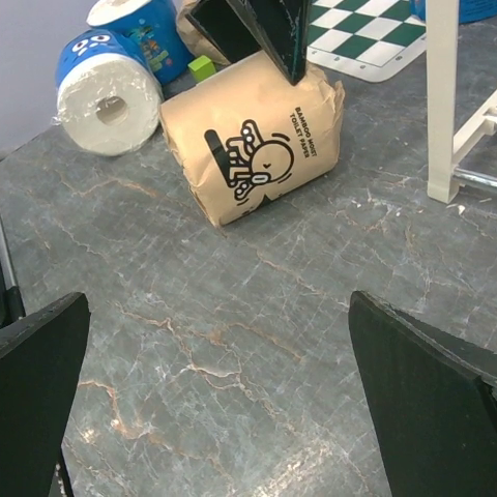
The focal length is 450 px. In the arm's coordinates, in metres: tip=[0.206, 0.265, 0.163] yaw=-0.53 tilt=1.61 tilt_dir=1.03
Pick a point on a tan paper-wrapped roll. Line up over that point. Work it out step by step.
Tan paper-wrapped roll: pixel (251, 124)
Spot straight below the gripper: (311, 445)
Error right in the picture ≈ 0.000 m
Error up in the picture ≈ 0.195 m
Picture right, in the arm's axes = (cos(yaw), sin(yaw)) = (cos(-0.53), sin(-0.53)) = (0.863, -0.506)
Picture up, in the arm's axes = (-sin(yaw), cos(yaw)) = (0.506, 0.863)
Move = error right × picture right + error up × picture up = 0.000 × (0.863, -0.506) + 0.195 × (0.506, 0.863) = (0.099, 0.168) m
Target = tip + move = (0.206, 0.265) + (0.099, 0.168) = (0.305, 0.433) m
Length of the move = √(0.099² + 0.168²) = 0.195 m
Already lined up (within 0.02 m)? 0.195 ≥ 0.02, so no
